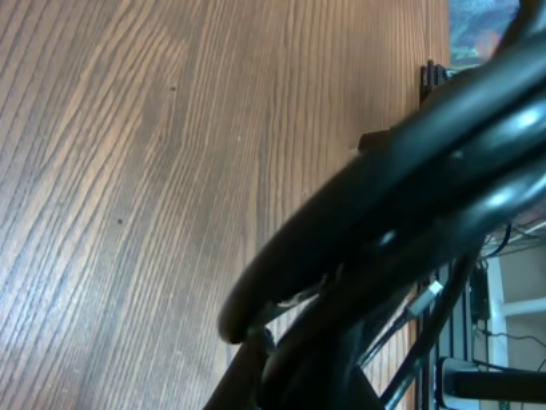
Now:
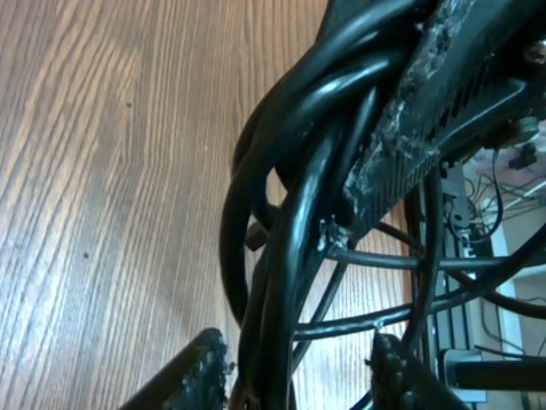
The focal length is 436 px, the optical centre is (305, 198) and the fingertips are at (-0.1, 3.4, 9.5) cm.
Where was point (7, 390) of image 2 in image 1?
[36, 335]
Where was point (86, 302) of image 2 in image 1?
[115, 265]
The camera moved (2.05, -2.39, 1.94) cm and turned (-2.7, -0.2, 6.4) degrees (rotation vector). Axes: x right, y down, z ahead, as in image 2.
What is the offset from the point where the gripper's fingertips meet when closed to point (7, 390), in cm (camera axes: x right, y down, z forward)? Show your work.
In image 1: (36, 335)
Lens distortion: small
With the camera's turn undone = (36, 335) rotated by (2.7, 0.2, -6.4) degrees = (58, 341)
Shift in x = 58 - 7 = 51 px
Pixels from centre = 58 - 305 = -247 px
Depth = (focal length × move right - pixels from centre × move ahead) / shift = (436 × 2.05 - (-247) × 1.94) / 51 = (893.8 - (-479.18)) / 51 = 1372.98 / 51 = 26.9 cm
Right of the camera ≈ -18.7 cm
Down from the camera ≈ 12.0 cm
From the fingertips = (right, down, depth) - fingertips = (-18.7, 12.0, 26.9) - (-0.1, 3.4, 9.5) = (-18.6, 8.6, 17.4) cm
If I closed now, would that point be between the fingertips? no
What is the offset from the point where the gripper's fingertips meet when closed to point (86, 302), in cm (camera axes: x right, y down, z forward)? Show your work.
In image 1: (115, 265)
Lens distortion: small
With the camera's turn undone = (115, 265) rotated by (2.7, 0.2, -6.4) degrees = (126, 265)
Shift in x = 126 - 86 = 40 px
Pixels from centre = 126 - 305 = -179 px
Depth = (focal length × move right - pixels from centre × move ahead) / shift = (436 × 2.05 - (-179) × 1.94) / 40 = (893.8 - (-347.26)) / 40 = 1241.06 / 40 = 31.0 cm
Right of the camera ≈ -15.8 cm
Down from the camera ≈ 7.5 cm
From the fingertips = (right, down, depth) - fingertips = (-15.8, 7.5, 31.0) - (-0.1, 3.4, 9.5) = (-15.7, 4.1, 21.5) cm
If I closed now, would that point be between the fingertips? no
